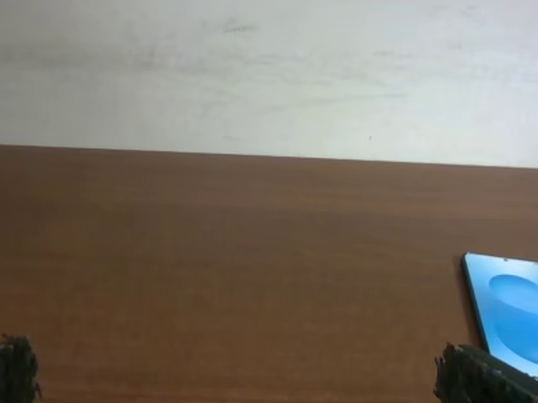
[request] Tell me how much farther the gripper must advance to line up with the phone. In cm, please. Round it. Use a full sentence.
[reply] Measured along the approach axis, the fingertips are short of the phone by 18cm.
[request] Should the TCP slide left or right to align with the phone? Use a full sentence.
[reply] To line up with the phone, the gripper must shift right.
